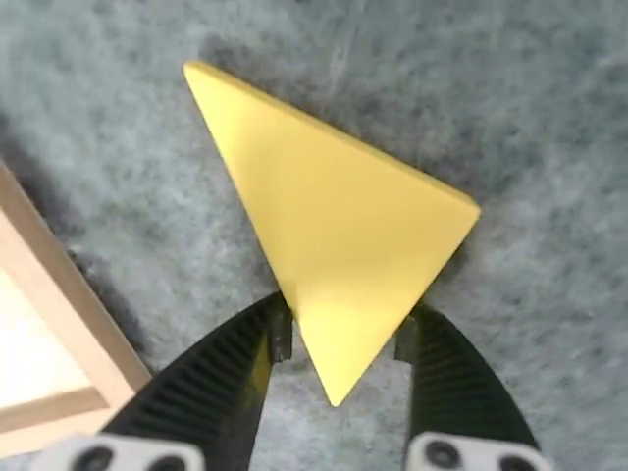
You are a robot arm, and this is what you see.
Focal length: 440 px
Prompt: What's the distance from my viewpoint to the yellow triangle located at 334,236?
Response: ~10.0 centimeters

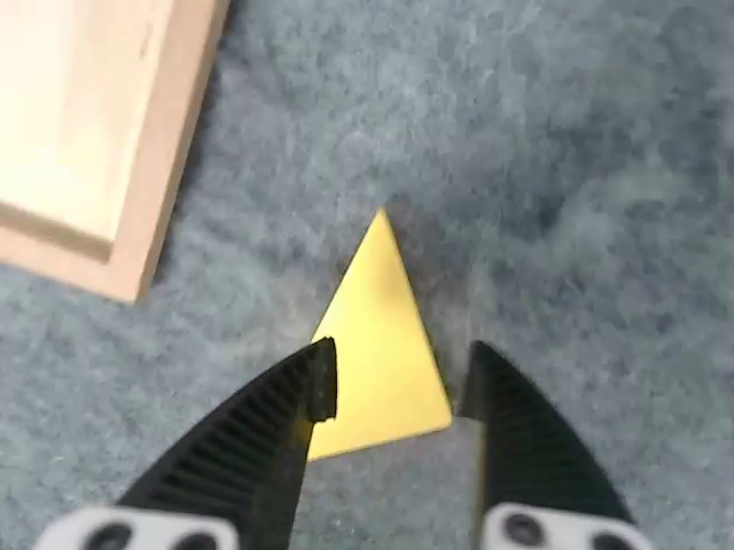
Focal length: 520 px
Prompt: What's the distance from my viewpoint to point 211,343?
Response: ~16.2 centimeters

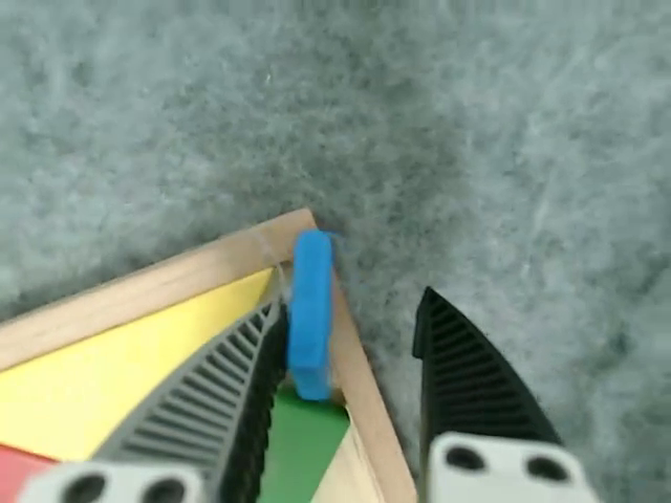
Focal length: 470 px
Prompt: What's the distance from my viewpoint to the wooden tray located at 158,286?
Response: ~11.9 centimeters

